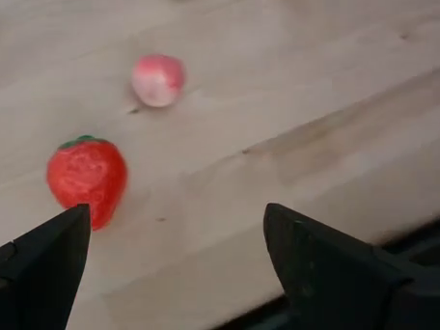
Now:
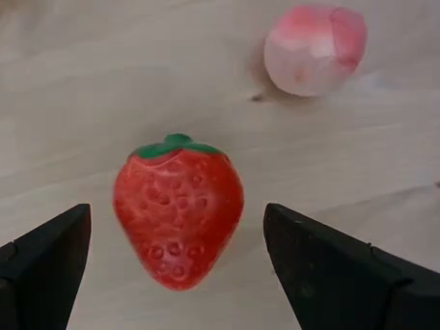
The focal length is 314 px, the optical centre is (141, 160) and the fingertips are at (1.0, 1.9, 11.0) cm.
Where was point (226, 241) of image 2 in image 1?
[119, 193]
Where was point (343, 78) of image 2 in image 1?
[174, 94]
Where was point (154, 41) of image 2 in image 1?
[64, 79]
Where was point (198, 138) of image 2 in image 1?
[97, 136]
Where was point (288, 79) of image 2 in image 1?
[147, 98]
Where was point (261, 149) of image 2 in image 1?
[141, 141]
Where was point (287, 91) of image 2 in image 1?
[148, 104]
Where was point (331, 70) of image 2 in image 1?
[167, 91]
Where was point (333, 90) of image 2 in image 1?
[175, 101]
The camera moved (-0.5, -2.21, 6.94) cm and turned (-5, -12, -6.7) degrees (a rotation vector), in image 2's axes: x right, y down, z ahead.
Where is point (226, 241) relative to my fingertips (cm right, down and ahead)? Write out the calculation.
Same point in image 1: (119, 193)
Lens distortion: small
Without the rotation = (119, 193) rotated by (5, 12, 6.7) degrees = (183, 167)
Shift in y = 167 − 241 = -74 px
Pixels from centre = 167 − 160 = 7 px
Depth = (focal length × move down − pixels from centre × move ahead) ÷ shift = (314 × (-2.21) − 7 × 6.94) ÷ (-74) = (-693.94 − 48.58) ÷ (-74) = -742.52 ÷ (-74) = 10.0 cm
Right of the camera = (x − centre x) × depth ÷ focal length = (226 − 141) × 10.0 ÷ 314 = 2.7 cm
Down from the camera = (y − centre y) × depth ÷ focal length = (241 − 160) × 10.0 ÷ 314 = 2.6 cm
From the fingertips = (right, down, depth) − fingertips = (2.7, 2.6, 10.0) − (1.0, 1.9, 11.0) = (1.7, 0.7, -1.0) cm
If I closed now, would that point be between the fingertips? yes
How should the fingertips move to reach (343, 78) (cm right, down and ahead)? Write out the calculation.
Same point in image 1: (174, 94)
Lens distortion: small
Without the rotation = (174, 94) rotated by (5, 12, 6.7) degrees = (254, 69)
Shift in x = 254 − 343 = -89 px
Pixels from centre = 254 − 141 = 113 px
Depth = (focal length × move right − pixels from centre × move ahead) ÷ shift = (314 × (-0.5) − 113 × 6.94) ÷ (-89) = (-157 − 784.22) ÷ (-89) = -941.22 ÷ (-89) = 10.6 cm
Right of the camera = (x − centre x) × depth ÷ focal length = (343 − 141) × 10.6 ÷ 314 = 6.8 cm
Down from the camera = (y − centre y) × depth ÷ focal length = (78 − 160) × 10.6 ÷ 314 = -2.8 cm
From the fingertips = (right, down, depth) − fingertips = (6.8, -2.8, 10.6) − (1.0, 1.9, 11.0) = (5.8, -4.7, -0.4) cm
If I closed now, would that point be between the fingertips? no
